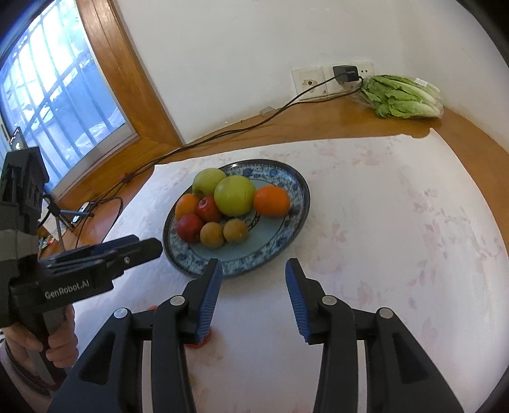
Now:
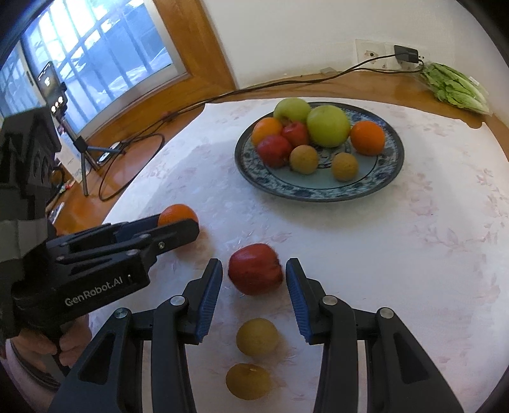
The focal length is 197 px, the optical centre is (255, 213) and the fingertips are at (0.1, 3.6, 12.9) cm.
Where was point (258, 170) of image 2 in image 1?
[180, 246]
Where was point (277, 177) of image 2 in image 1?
[194, 252]
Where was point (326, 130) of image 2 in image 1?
[230, 202]
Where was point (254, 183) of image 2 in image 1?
[173, 262]
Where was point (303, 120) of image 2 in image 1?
[212, 194]
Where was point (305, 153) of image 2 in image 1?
[211, 230]
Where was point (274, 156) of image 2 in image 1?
[187, 235]
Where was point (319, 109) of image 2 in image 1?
[223, 182]
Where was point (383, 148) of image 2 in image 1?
[289, 207]
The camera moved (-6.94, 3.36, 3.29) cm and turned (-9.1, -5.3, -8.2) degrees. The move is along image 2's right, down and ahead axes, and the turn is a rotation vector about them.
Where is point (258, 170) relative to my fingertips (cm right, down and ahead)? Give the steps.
In image 1: (180, 246)
Lens distortion: too large to triangulate
Depth ≈ 18.7 cm
Right of the camera = (x − centre x) × depth ÷ focal length = (258 − 255) × 18.7 ÷ 197 = 0.3 cm
Down from the camera = (y − centre y) × depth ÷ focal length = (170 − 213) × 18.7 ÷ 197 = -4.1 cm
From the fingertips = (right, down, depth) − fingertips = (0.3, -4.1, 18.7) − (0.1, 3.6, 12.9) = (0.2, -7.7, 5.8) cm
Between the fingers? no
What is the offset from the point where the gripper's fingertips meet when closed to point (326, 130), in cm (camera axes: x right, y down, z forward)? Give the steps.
In image 1: (230, 202)
Lens distortion: too large to triangulate
Depth ≈ 15.8 cm
Right of the camera ≈ 6.4 cm
Down from the camera ≈ -7.6 cm
From the fingertips = (right, down, depth) − fingertips = (6.4, -7.6, 15.8) − (0.1, 3.6, 12.9) = (6.3, -11.2, 2.9) cm
Between the fingers? no
